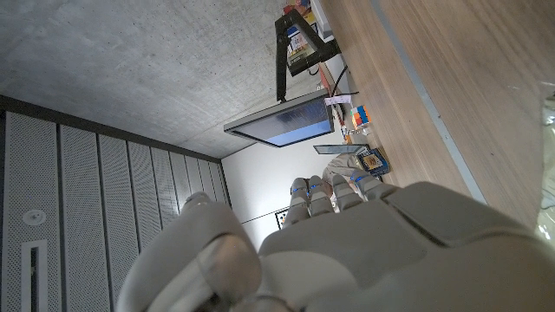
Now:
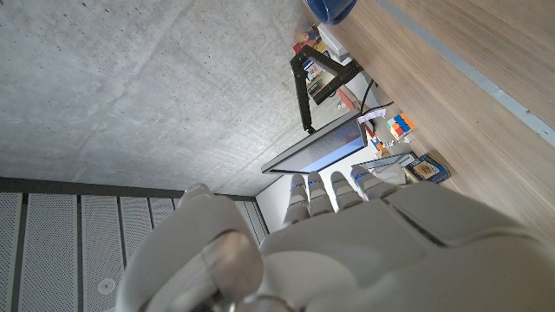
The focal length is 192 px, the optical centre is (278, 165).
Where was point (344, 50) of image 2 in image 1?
[328, 27]
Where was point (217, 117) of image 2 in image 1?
[189, 63]
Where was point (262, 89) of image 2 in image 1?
[243, 46]
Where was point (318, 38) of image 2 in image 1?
[309, 7]
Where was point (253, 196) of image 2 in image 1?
[219, 158]
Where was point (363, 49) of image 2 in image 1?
[344, 32]
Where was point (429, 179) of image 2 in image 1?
[372, 170]
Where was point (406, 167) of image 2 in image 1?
[358, 156]
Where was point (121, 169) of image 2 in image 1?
[64, 93]
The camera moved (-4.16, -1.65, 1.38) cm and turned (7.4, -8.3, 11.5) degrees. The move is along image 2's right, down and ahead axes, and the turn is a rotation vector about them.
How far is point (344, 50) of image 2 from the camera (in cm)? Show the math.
Same point in image 1: (328, 27)
Lens distortion: small, but non-square pixels can throw off triangulation
Depth by eye ≈ 67.0 cm
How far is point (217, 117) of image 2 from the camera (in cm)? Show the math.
Same point in image 1: (189, 63)
Lens distortion: small, but non-square pixels can throw off triangulation
Depth by eye ≈ 127.4 cm
